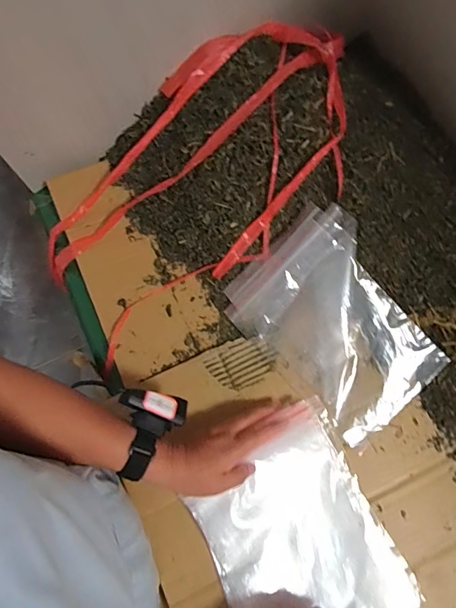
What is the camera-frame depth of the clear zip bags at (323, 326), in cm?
54.0
